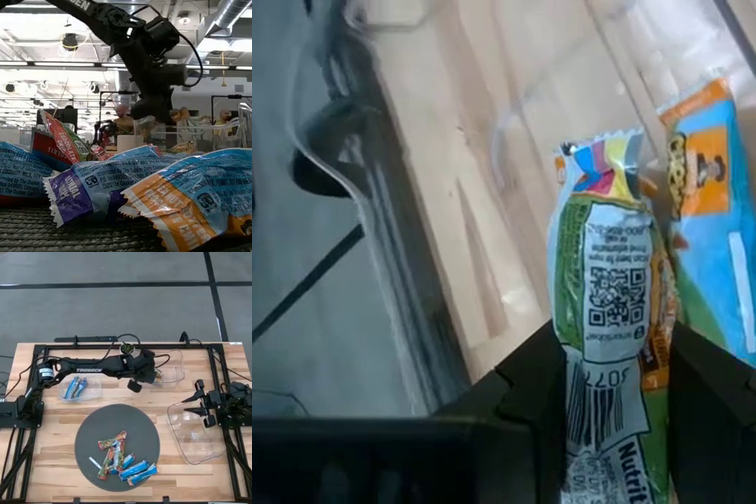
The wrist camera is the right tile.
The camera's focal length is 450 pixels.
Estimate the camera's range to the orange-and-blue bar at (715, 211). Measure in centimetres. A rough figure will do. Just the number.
15
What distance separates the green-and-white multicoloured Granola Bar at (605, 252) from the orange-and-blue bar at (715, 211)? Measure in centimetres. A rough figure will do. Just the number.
10
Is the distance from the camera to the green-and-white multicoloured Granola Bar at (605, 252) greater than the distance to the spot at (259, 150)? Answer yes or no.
No.
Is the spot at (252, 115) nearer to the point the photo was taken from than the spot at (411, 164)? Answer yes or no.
No.
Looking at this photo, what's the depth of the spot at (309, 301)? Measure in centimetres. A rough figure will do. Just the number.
229
